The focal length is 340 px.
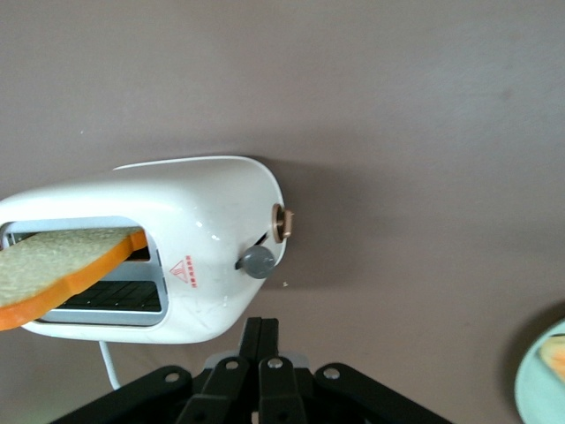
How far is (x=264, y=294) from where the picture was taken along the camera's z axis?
0.414 meters

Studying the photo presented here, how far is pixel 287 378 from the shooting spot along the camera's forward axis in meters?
0.101

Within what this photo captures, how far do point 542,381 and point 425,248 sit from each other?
183mm

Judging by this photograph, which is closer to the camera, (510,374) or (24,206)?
(24,206)

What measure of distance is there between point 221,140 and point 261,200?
108 mm

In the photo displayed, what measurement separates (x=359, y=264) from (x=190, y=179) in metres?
0.212

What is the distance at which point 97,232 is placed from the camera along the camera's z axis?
27.2 centimetres

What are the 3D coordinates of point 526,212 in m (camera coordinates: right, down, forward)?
(0.230, 0.000, 0.323)

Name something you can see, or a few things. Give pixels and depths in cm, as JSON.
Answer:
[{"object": "pale green plate", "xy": [546, 371], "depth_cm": 34.6}]

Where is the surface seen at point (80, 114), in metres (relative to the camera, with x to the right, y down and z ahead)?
(-0.251, -0.120, 0.412)

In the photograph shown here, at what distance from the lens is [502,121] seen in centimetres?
31.0

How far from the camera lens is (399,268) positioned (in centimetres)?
36.7

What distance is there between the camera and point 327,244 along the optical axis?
0.379 meters

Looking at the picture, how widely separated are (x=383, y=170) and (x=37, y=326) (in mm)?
344

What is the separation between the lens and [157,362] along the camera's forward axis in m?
0.484

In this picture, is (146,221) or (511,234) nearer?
(146,221)

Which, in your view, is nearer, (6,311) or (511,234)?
(6,311)

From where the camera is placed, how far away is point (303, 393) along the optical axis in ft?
0.278
